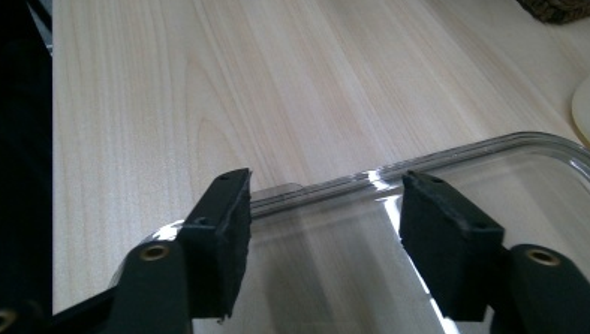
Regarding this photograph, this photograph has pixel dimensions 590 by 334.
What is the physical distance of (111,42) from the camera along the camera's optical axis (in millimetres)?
182

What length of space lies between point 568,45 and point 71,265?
0.260m

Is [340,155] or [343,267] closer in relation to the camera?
[343,267]

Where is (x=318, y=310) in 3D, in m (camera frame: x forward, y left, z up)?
(0.114, -0.008, -0.051)

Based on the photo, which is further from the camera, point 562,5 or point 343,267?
point 562,5

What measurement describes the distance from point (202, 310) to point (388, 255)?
0.250ft

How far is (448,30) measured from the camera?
0.182 m

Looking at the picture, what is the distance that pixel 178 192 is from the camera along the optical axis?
0.449ft

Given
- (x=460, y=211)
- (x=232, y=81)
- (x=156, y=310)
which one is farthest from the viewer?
(x=232, y=81)

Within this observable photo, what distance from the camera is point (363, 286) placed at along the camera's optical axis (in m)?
0.117

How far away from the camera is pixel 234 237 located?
0.076 metres

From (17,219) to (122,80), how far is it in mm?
82

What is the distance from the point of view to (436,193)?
0.258 feet

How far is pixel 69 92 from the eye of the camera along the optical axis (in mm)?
165

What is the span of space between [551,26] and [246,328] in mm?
221

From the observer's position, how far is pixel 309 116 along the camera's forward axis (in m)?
0.155

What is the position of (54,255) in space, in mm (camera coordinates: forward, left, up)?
(125, 93, -34)

